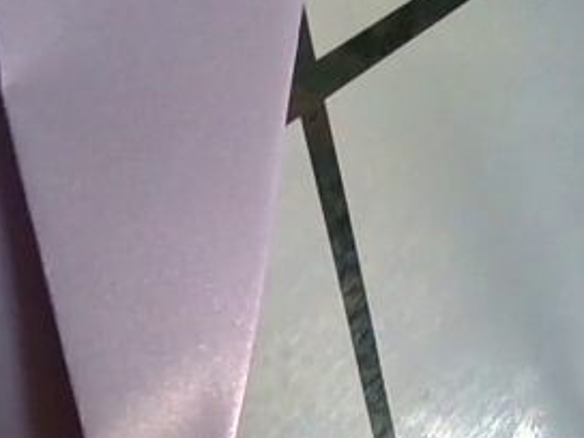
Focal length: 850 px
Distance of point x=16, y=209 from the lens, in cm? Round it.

Maybe 6 centimeters.

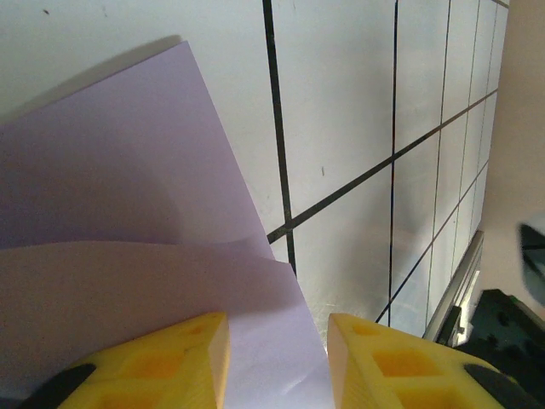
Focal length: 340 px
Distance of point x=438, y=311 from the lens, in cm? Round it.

Maybe 38 centimeters.

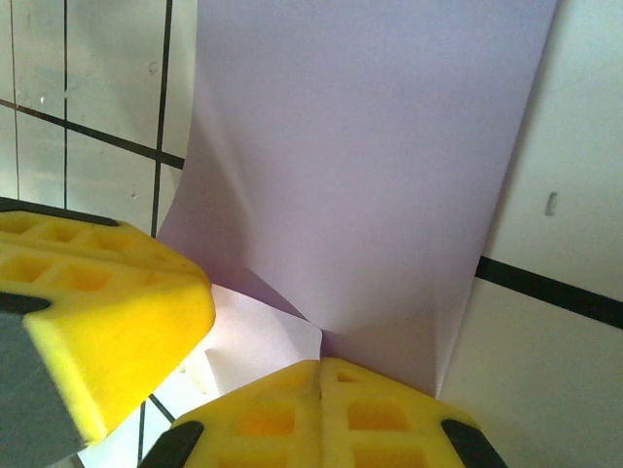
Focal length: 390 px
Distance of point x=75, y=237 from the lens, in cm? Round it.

Maybe 10 centimeters.

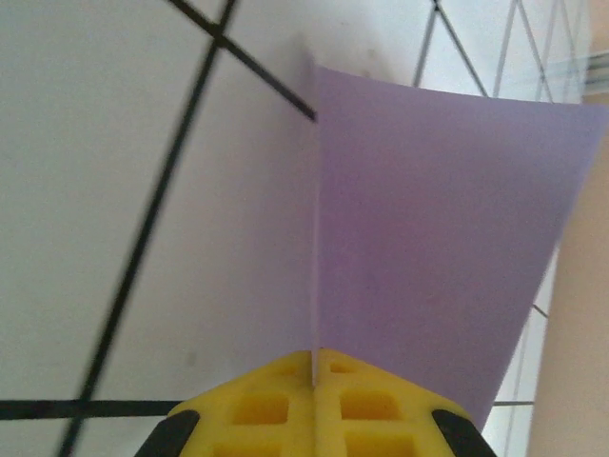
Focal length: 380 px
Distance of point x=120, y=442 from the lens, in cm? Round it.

Maybe 9 centimeters.

